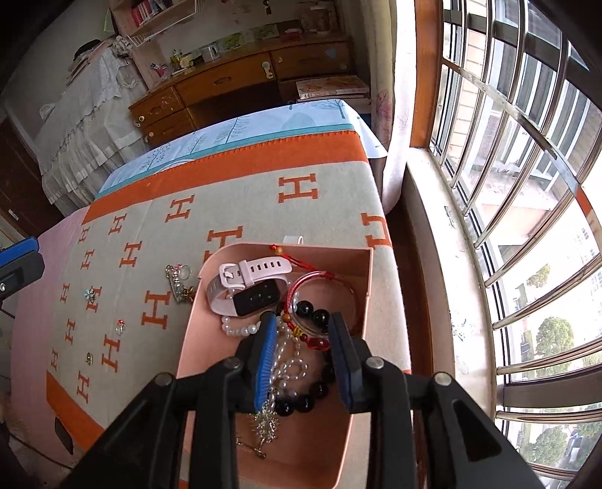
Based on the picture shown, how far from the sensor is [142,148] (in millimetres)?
1059

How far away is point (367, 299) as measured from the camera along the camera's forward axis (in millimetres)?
140

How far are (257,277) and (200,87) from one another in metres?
1.142

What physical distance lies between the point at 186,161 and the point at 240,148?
0.120 m

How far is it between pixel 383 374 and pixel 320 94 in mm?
807

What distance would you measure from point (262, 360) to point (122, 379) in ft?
0.837

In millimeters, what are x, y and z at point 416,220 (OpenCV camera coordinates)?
(408, -135, 738)

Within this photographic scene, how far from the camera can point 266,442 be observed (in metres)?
0.136

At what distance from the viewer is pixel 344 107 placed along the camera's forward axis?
13.99 inches

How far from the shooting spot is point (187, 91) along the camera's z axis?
0.801 m

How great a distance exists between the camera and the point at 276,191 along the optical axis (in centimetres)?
26.9

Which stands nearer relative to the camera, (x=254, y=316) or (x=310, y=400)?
(x=310, y=400)

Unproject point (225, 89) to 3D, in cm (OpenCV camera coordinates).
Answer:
(-36.0, -79.6, 82.2)

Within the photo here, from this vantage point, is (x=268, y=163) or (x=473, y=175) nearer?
(x=268, y=163)

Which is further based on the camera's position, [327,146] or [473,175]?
[473,175]

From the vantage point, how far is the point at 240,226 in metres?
0.253

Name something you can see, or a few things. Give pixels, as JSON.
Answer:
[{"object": "pink tray", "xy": [367, 271]}, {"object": "red string bracelet", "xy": [312, 280]}, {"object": "barred window", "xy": [508, 188]}, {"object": "pink-strapped watch", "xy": [248, 288]}, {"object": "blue flower clip", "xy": [89, 294]}]

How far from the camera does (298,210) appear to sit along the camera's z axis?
24.8 centimetres
